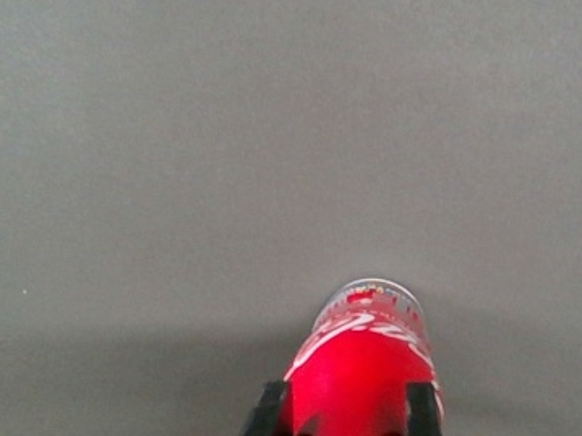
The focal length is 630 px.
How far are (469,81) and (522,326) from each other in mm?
120

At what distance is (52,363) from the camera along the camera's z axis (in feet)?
1.082

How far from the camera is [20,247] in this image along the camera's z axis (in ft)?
1.079

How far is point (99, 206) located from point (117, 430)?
0.111 m

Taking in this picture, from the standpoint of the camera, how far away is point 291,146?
303mm

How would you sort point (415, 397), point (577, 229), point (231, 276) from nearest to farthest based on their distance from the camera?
1. point (415, 397)
2. point (577, 229)
3. point (231, 276)

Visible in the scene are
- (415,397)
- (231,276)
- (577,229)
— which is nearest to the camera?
(415,397)

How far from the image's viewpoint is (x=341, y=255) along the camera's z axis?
0.992 feet

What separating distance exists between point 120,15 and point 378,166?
5.71 inches

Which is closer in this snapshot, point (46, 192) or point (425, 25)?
point (425, 25)

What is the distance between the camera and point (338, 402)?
147 mm

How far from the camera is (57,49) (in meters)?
0.320

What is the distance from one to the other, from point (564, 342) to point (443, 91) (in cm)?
13.4

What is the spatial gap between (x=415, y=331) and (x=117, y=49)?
20.2 centimetres

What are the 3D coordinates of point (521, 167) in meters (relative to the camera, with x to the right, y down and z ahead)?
(0.109, -0.024, 0.286)

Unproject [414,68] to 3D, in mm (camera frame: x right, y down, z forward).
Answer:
(59, -71, 291)

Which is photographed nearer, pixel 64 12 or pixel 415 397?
pixel 415 397

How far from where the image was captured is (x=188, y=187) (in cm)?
31.3

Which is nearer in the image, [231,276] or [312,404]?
[312,404]

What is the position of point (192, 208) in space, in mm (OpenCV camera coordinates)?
(-47, -5, 313)

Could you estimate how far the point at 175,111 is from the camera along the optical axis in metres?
0.312

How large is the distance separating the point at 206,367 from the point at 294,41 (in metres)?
0.164

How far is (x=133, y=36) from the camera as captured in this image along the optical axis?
313 millimetres
